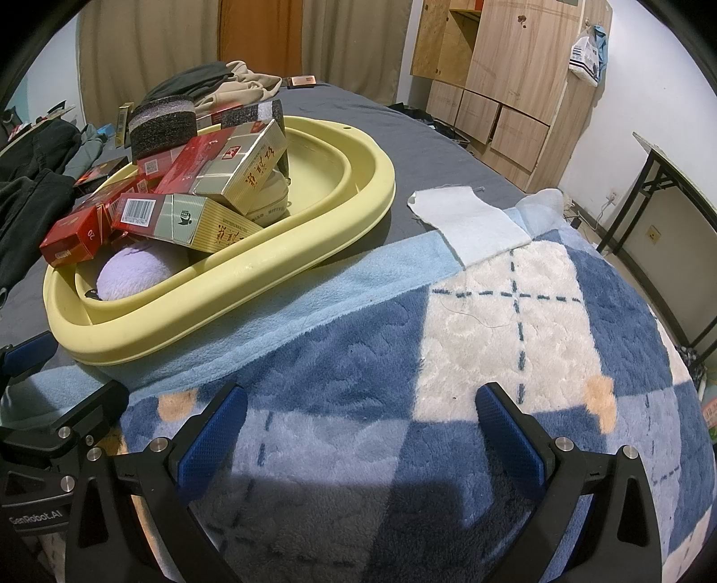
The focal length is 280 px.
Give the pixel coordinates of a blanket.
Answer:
(492,314)

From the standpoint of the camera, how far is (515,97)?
3.370ft

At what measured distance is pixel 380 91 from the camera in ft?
5.443

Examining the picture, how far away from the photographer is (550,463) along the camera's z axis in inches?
2.02

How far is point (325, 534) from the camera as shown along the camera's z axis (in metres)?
0.059

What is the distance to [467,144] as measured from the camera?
1503 mm

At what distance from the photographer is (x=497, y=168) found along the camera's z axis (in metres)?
1.408

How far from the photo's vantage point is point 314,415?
8.5cm

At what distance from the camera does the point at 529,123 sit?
1.112 metres

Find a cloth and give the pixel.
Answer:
[466, 220]
